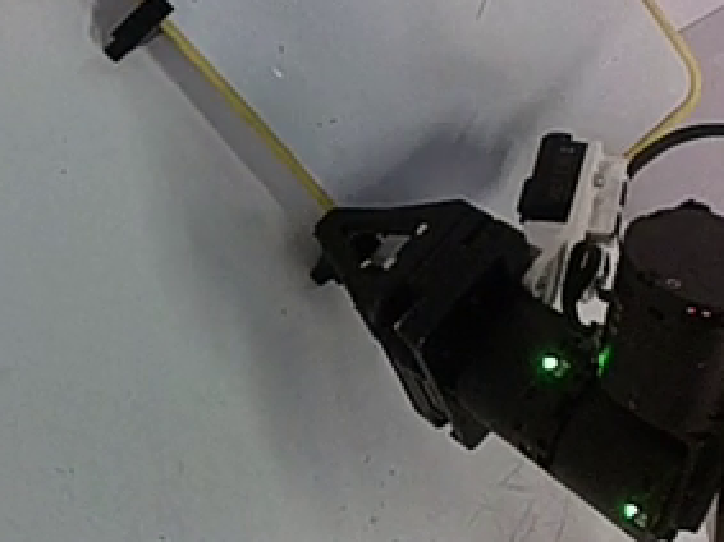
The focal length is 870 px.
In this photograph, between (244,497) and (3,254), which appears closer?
(3,254)

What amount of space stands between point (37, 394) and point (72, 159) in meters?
0.114

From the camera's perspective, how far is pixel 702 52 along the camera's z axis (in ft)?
2.867

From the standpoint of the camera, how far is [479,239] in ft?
1.188

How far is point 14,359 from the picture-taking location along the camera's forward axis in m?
0.307

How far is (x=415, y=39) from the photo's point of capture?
0.434 m

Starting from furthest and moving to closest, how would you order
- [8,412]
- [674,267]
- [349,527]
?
[349,527] > [8,412] > [674,267]

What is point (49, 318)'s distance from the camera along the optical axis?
32.6cm

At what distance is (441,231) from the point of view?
37.0cm

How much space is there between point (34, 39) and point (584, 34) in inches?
10.94

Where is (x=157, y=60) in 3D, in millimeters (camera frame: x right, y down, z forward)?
(-105, -111, 439)

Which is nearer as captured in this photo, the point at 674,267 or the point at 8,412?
the point at 674,267

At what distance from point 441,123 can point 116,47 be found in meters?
0.168

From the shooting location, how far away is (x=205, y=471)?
14.00 inches

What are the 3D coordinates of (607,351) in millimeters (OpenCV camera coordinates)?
(83, 26, 284)

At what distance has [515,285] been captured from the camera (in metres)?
0.358

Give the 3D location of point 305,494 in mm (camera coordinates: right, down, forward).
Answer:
(-25, 104, 396)

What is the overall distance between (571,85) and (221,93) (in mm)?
183

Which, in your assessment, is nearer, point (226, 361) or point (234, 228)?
point (226, 361)

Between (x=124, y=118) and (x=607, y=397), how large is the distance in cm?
25.3

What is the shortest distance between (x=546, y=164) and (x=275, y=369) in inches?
6.28

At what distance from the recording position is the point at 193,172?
42.4 centimetres

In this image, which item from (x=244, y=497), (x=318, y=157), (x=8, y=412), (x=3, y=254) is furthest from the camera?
(x=318, y=157)
